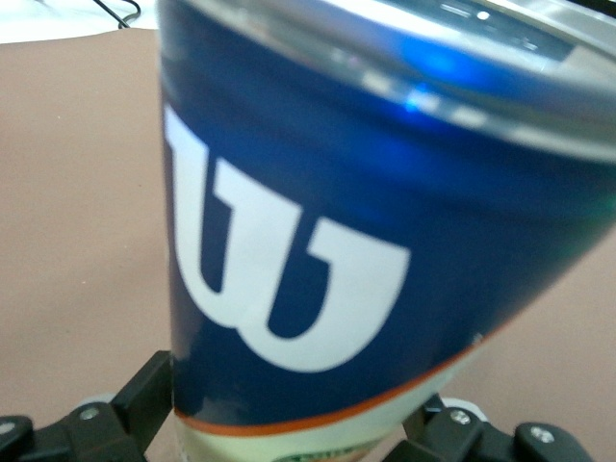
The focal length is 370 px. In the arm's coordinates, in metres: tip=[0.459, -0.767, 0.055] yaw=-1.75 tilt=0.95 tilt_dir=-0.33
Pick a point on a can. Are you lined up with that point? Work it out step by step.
Can: at (318, 242)
Going straight down, the gripper lands at: (287, 376)
Offset right in the picture ≈ -0.007 m (as if seen from straight overhead; perspective puts the point's pixel right of the landing spot)
Offset up in the picture ≈ -0.018 m (as if seen from straight overhead; perspective puts the point's pixel above the landing spot)
Picture right, in the arm's axes = (cos(yaw), sin(yaw)) = (cos(-1.75), sin(-1.75)) = (-0.178, -0.984)
Picture up, in the arm's axes = (-sin(yaw), cos(yaw)) = (0.984, -0.178)
Move = offset right × picture right + offset up × picture up = -0.007 × (-0.178, -0.984) + (-0.018) × (0.984, -0.178) = (-0.016, 0.010) m
Goal = tip + move = (0.459, -0.767) + (-0.016, 0.010) = (0.443, -0.757) m
Length of the move = √((-0.016)² + 0.010²) = 0.019 m
Lined up (within 0.02 m)? 0.019 < 0.02, so yes
